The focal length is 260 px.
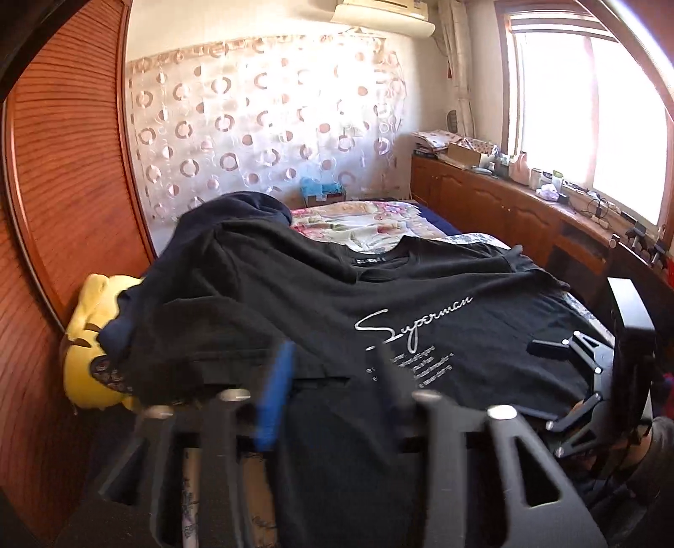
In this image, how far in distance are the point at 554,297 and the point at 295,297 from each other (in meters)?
0.435

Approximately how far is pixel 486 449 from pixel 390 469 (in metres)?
0.155

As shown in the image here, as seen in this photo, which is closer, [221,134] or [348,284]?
[348,284]

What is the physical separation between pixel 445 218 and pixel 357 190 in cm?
75.8

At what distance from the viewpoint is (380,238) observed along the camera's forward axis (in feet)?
3.539

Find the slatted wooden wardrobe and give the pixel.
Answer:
(63, 168)

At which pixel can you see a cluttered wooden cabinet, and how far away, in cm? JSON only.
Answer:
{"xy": [505, 202], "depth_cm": 126.5}

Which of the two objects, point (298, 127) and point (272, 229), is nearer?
point (272, 229)

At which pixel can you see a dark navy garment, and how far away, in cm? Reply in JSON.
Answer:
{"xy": [236, 206], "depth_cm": 31.0}

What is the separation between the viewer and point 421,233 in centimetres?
114.4

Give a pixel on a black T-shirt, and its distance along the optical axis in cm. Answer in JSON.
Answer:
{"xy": [421, 295], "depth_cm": 34.8}

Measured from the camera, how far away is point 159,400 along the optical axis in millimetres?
145

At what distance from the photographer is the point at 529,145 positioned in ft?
4.261

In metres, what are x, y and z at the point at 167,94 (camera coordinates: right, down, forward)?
(-1.196, -1.382, 1.227)

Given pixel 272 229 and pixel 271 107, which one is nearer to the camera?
pixel 272 229

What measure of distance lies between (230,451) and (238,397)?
0.072 feet

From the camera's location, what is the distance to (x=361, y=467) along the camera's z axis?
0.170 m

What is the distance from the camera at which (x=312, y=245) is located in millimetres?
315

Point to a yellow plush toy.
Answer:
(92, 303)

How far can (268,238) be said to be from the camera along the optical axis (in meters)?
0.272

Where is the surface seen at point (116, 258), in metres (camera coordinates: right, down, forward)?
(-0.778, -0.093, 0.696)

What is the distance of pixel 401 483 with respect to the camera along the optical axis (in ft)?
0.518
